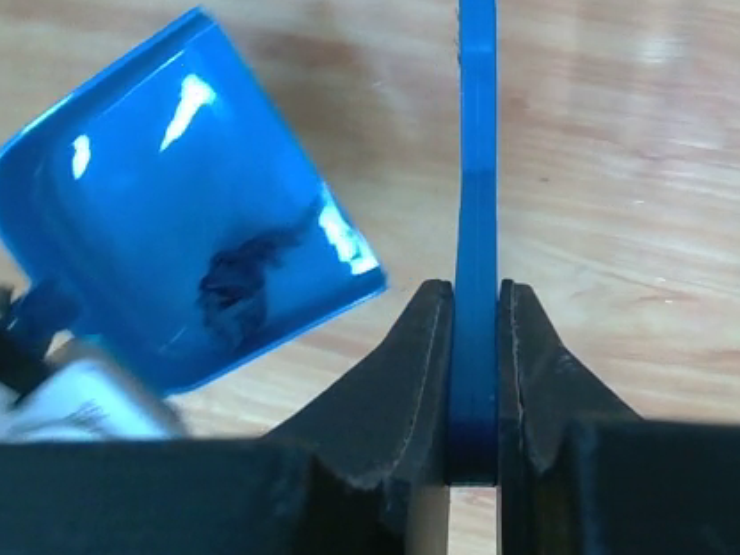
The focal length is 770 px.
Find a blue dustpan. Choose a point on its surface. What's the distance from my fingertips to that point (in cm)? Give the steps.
Where the fingertips would meet: pixel (442, 295), depth ≈ 14.9 cm
Blue dustpan: pixel (189, 249), depth ≈ 29.8 cm
Forward = object depth - fingertip depth = 29.8 - 14.9 = 14.9 cm
Right of the fingertips ≈ -10.5 cm
Down from the fingertips ≈ 0.1 cm
Distance = √(forward² + right² + down²) = √(14.9² + (-10.5)² + 0.1²) = 18.2 cm
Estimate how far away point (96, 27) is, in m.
0.35
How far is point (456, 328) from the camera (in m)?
0.12
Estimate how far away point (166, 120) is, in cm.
28.5
